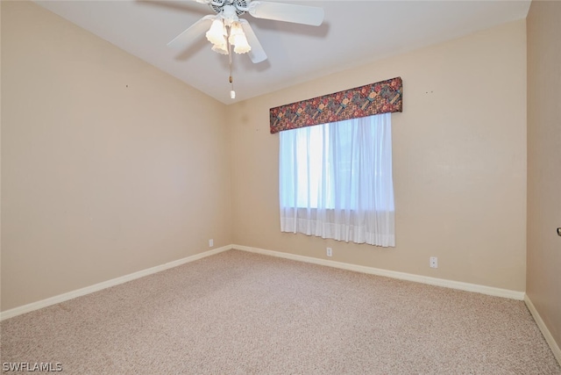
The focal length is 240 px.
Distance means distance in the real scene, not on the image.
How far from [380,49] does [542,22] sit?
1.22 meters

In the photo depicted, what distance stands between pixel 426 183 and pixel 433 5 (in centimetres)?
158

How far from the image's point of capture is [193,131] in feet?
12.1

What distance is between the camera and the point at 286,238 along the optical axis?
11.9ft

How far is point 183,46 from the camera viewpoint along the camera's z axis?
2012 millimetres

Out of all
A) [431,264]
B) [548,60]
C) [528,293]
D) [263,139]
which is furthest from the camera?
[263,139]

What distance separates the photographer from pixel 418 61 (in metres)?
2.57

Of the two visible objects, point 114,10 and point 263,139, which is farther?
point 263,139

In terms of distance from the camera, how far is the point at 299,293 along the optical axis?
8.04ft

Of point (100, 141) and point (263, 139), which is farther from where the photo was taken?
point (263, 139)

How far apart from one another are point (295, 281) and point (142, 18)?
10.4 feet

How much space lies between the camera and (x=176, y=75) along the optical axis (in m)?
3.43

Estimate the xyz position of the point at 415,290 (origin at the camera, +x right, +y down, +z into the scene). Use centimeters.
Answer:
(134, 102, 243)

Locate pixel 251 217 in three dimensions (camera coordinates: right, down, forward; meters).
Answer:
(-0.48, 0.49, 4.01)

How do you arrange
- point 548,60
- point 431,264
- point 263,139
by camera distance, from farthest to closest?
point 263,139 → point 431,264 → point 548,60

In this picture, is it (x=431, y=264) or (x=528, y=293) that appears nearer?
(x=528, y=293)

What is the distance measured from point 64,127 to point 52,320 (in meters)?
1.77

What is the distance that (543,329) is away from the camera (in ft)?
5.52

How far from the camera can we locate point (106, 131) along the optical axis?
2758 millimetres

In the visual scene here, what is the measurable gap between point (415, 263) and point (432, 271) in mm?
170

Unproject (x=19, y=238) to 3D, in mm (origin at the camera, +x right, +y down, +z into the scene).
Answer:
(-2325, 453, 2184)

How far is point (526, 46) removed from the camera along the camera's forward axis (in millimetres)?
2092

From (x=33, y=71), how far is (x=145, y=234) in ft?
6.44
